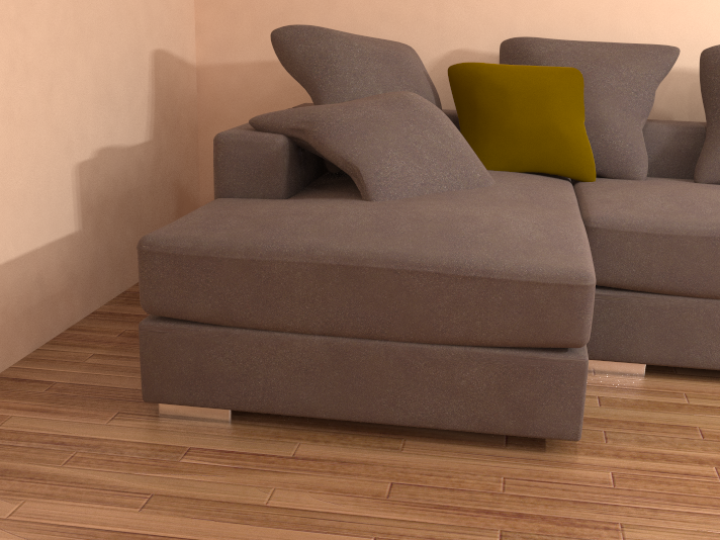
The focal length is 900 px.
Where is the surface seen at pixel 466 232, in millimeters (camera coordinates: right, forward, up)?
(304, 2541, 108)

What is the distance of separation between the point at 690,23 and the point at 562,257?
7.07ft

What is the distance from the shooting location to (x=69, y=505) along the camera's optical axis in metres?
2.19

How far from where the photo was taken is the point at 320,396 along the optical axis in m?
2.53

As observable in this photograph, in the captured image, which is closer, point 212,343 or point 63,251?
point 212,343

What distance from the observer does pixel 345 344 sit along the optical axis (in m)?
2.48

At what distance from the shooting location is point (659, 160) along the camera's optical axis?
148 inches

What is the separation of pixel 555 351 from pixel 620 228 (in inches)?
26.7

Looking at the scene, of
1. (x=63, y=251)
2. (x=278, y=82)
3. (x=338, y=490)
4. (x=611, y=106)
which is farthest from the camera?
(x=278, y=82)

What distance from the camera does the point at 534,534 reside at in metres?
2.08

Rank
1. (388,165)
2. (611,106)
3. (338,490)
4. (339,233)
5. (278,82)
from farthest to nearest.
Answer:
(278,82) → (611,106) → (388,165) → (339,233) → (338,490)

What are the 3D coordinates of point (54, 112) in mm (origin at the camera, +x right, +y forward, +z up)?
(-1065, 3197, 549)

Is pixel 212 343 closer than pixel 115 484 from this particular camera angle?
No

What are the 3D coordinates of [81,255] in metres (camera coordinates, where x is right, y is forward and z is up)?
(-1.05, 3.46, 0.06)

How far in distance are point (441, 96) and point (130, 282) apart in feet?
5.54

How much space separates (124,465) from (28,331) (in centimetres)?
96

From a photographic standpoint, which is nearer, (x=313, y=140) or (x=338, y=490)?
(x=338, y=490)

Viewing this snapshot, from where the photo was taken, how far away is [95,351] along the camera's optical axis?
125 inches

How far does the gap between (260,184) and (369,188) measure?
0.43 meters

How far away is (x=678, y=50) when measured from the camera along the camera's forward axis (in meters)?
3.76

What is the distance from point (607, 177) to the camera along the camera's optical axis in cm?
365

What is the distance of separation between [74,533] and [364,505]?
0.67 metres

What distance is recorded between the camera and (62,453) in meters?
2.44
